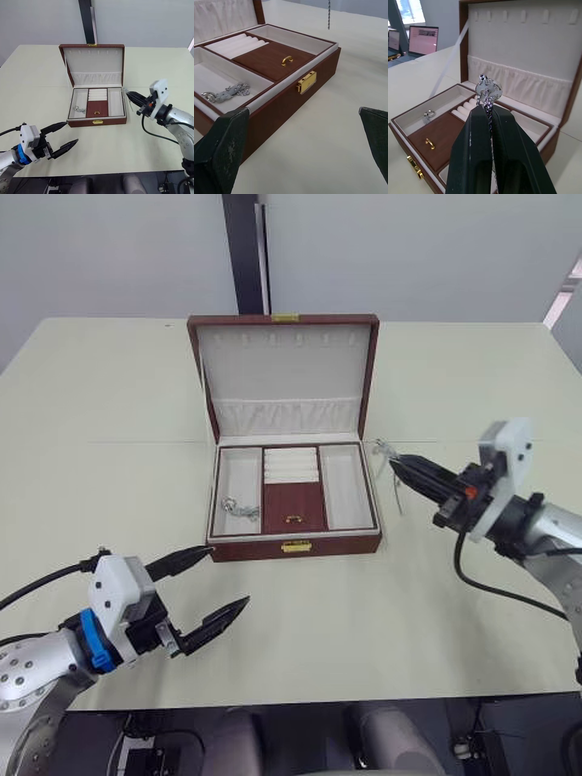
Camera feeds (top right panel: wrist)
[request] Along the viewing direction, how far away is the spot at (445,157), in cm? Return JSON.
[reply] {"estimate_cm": 19.4}
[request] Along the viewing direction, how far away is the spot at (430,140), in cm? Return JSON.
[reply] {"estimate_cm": 21.9}
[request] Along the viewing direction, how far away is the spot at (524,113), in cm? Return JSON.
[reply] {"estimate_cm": 25.0}
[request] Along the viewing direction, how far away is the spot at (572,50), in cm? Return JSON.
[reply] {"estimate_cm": 20.7}
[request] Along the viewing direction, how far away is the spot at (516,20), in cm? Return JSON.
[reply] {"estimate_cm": 24.7}
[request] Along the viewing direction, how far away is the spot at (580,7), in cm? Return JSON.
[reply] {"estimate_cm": 18.6}
